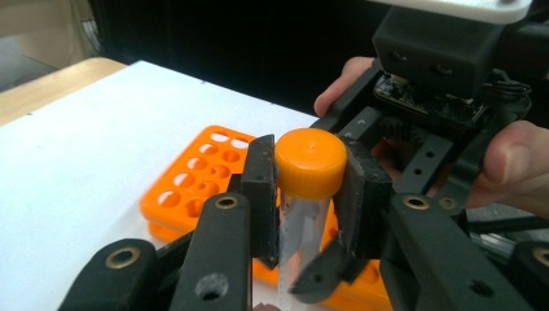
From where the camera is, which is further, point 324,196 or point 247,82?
point 247,82

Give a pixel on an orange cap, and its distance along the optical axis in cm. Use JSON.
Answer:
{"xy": [311, 161], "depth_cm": 9.0}

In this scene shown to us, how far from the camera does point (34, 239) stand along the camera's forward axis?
0.753 feet

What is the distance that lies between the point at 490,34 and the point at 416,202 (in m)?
0.063

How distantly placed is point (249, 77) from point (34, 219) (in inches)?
38.51

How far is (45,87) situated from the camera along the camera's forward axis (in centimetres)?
42.2

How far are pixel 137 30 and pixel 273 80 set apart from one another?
675 millimetres

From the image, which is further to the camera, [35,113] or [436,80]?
[35,113]

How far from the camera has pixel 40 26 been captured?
135.4 cm

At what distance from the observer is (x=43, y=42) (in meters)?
1.595

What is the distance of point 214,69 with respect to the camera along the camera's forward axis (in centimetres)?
120.5

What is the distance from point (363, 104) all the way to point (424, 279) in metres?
0.106

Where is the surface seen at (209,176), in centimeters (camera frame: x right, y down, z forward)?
(-5.6, 1.8, 24.3)

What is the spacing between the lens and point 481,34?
0.297ft

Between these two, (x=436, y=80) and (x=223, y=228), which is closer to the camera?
(x=223, y=228)

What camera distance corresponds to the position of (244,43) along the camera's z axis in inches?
42.31

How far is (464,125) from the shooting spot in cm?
11.4

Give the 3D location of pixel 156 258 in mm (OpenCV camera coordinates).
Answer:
(-26, 22, 61)
